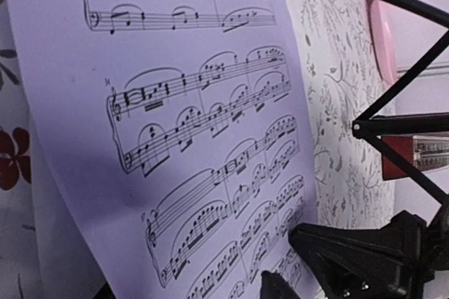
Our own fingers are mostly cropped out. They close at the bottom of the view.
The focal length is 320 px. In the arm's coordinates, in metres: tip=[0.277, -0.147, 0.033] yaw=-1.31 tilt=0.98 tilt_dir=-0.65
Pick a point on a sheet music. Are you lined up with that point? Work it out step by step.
Sheet music: pixel (149, 19)
Going straight down, the gripper lands at: (146, 270)
Offset right in the image ≈ 0.002 m
Offset up in the image ≈ 0.097 m
Image right, in the arm's axes = (cos(yaw), sin(yaw)) = (cos(-1.31), sin(-1.31)) = (0.258, -0.966)
Image up, in the arm's axes = (-sin(yaw), cos(yaw)) = (0.966, 0.258)
Move = offset right × image right + offset up × image up = 0.002 × (0.258, -0.966) + 0.097 × (0.966, 0.258) = (0.094, 0.023) m
Goal = tip + move = (0.277, -0.147) + (0.094, 0.023) = (0.371, -0.124) m
Distance to move = √(0.094² + 0.023²) = 0.097 m
Lined up (within 0.02 m)? 0.097 ≥ 0.02, so no
